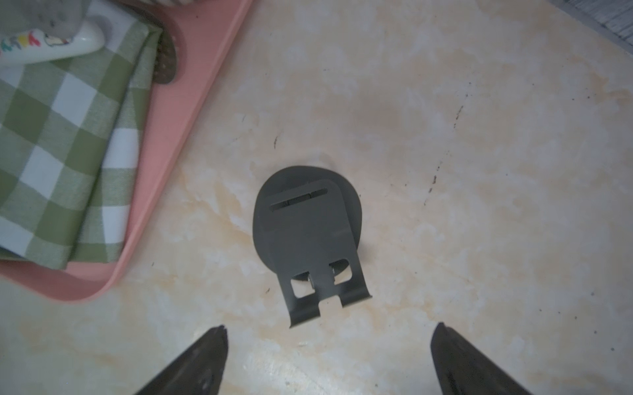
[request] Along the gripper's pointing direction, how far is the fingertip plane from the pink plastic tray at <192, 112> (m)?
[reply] 0.097 m more.
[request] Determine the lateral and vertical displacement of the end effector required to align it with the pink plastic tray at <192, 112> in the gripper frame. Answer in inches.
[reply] You'd move 3.5 in to the left and 3.0 in up.
